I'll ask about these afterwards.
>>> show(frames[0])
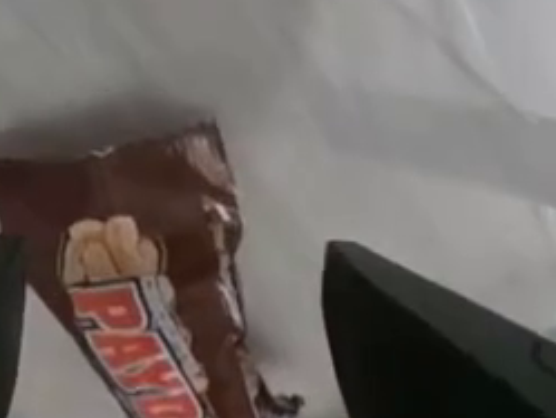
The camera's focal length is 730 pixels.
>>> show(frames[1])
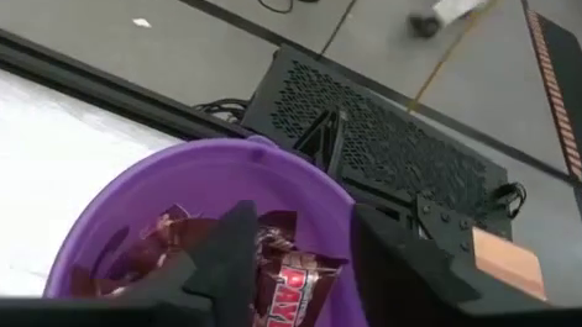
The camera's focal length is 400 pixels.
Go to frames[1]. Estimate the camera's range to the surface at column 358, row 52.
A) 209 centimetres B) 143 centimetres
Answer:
A
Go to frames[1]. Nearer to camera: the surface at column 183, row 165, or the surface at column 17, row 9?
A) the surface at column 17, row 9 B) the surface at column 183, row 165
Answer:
B
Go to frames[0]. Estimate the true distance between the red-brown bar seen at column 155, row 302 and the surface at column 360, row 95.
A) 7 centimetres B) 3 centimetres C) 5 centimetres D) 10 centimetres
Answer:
C
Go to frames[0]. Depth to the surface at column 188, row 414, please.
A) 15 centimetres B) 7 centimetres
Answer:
A
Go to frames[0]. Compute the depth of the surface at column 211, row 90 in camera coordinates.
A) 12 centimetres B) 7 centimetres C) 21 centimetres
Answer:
A
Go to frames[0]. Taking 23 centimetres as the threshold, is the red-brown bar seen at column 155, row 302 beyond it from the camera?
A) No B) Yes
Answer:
A
